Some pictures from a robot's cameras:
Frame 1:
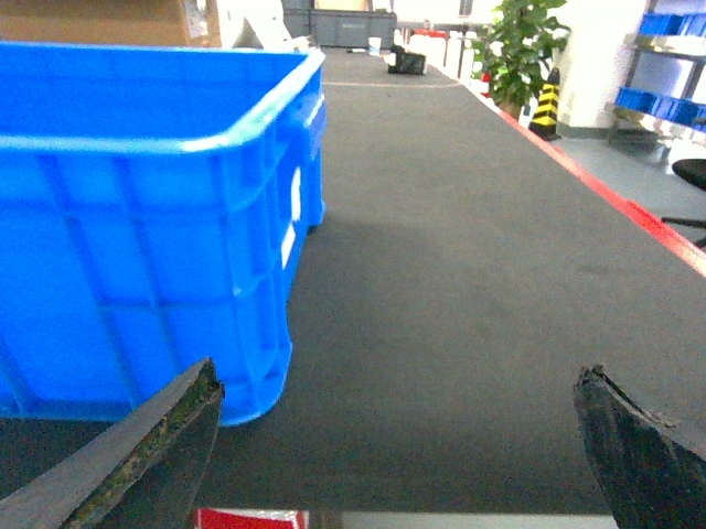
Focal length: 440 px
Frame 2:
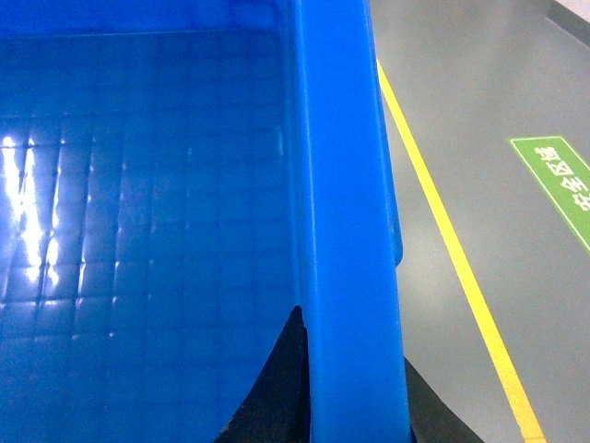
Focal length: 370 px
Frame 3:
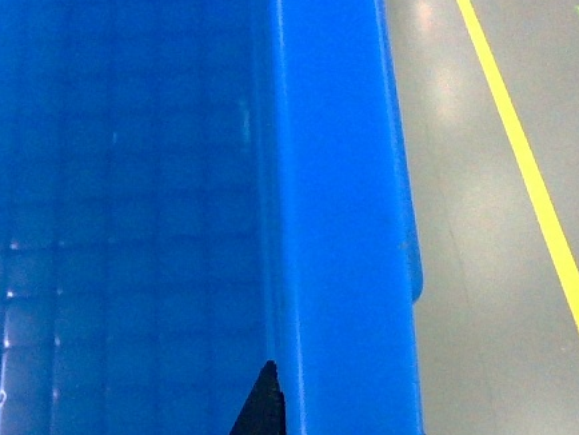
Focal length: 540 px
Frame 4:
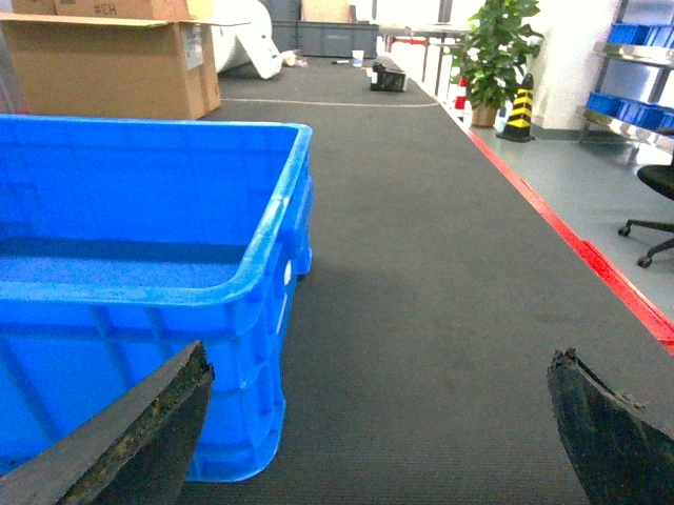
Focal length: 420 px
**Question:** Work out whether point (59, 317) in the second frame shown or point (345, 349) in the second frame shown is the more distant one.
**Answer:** Point (59, 317) in the second frame shown, it's more distant.

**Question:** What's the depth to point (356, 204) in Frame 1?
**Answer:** The depth is 21.9 inches.

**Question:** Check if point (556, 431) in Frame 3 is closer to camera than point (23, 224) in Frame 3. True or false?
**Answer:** False.

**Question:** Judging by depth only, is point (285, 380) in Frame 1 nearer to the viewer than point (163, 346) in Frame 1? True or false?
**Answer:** False.

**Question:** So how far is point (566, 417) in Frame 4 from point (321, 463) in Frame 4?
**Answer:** Approximately 10.0 inches.

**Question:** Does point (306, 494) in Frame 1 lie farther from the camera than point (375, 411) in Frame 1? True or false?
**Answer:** False.

